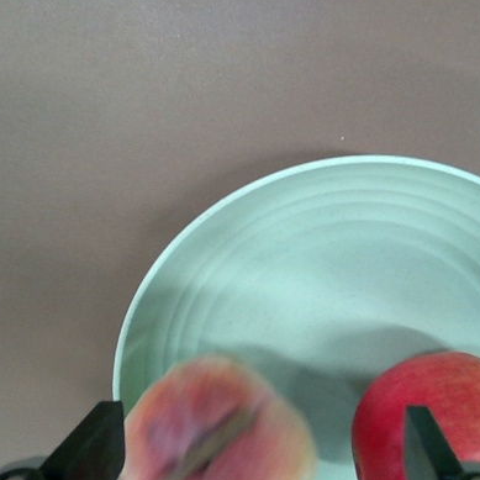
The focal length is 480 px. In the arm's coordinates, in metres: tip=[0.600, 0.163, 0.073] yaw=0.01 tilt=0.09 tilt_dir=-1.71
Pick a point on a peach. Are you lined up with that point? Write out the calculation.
Peach: at (220, 452)
Where the gripper would land: (277, 335)
Gap right in the image ≈ -0.019 m
Gap up in the image ≈ -0.025 m
Image right, in the arm's axes = (cos(yaw), sin(yaw)) = (cos(0.01), sin(0.01)) = (1.000, 0.010)
Image up, in the arm's axes = (-sin(yaw), cos(yaw)) = (-0.010, 1.000)
Move = gap right × image right + gap up × image up = -0.019 × (1.000, 0.010) + (-0.025) × (-0.010, 1.000) = (-0.019, -0.025) m
New position = tip + move = (0.600, 0.163) + (-0.019, -0.025) = (0.581, 0.138) m
Length of the move = √((-0.019)² + (-0.025)²) = 0.031 m
Lined up (within 0.02 m)? 0.031 ≥ 0.02, so no
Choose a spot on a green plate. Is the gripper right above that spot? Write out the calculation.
Green plate: at (341, 267)
Where the gripper would land: (277, 335)
Gap right in the image ≈ 0.031 m
Gap up in the image ≈ 0.034 m
Image right, in the arm's axes = (cos(yaw), sin(yaw)) = (cos(0.01), sin(0.01)) = (1.000, 0.010)
Image up, in the arm's axes = (-sin(yaw), cos(yaw)) = (-0.010, 1.000)
Move = gap right × image right + gap up × image up = 0.031 × (1.000, 0.010) + 0.034 × (-0.010, 1.000) = (0.031, 0.034) m
New position = tip + move = (0.600, 0.163) + (0.031, 0.034) = (0.631, 0.197) m
Length of the move = √(0.031² + 0.034²) = 0.046 m
Lined up (within 0.02 m)? 0.046 ≥ 0.02, so no
